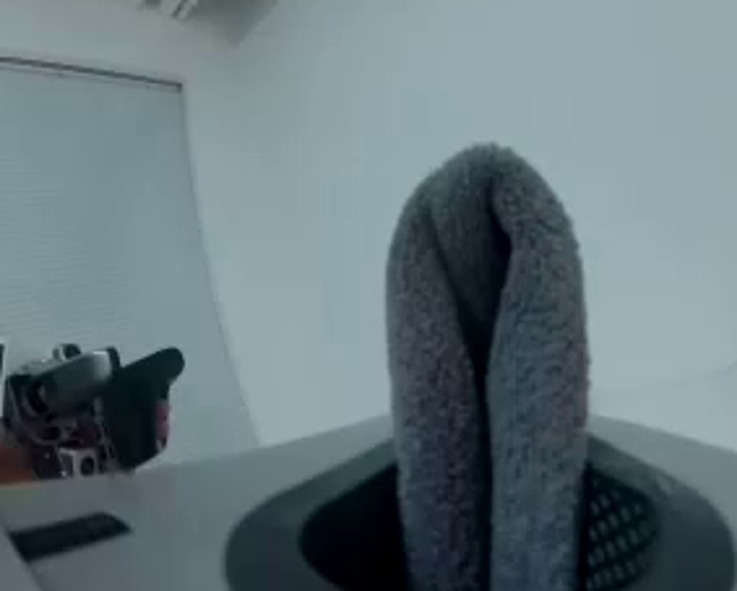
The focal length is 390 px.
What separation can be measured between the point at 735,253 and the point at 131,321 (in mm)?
1951

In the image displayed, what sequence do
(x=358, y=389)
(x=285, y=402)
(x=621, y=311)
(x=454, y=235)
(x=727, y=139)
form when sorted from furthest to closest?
(x=285, y=402)
(x=358, y=389)
(x=621, y=311)
(x=727, y=139)
(x=454, y=235)

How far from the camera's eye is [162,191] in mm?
1622

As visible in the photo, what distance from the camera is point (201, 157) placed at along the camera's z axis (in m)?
1.732

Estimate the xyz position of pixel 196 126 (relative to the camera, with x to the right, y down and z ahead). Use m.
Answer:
(-0.826, -0.734, 1.727)

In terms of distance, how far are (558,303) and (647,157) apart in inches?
39.09

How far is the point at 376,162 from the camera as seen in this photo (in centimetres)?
134.5

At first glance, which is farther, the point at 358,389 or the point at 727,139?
the point at 358,389

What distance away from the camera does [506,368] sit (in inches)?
2.53

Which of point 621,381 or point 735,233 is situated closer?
point 735,233

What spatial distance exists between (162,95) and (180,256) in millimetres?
740

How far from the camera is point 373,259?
1450 millimetres

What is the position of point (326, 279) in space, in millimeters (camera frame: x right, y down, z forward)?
(-154, -56, 1492)

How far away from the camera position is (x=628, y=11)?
66.9 cm

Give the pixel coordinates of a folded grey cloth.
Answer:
[488,386]

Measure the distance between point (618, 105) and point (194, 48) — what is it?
1.933 metres

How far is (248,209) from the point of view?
67.80 inches

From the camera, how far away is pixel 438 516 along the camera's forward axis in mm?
70
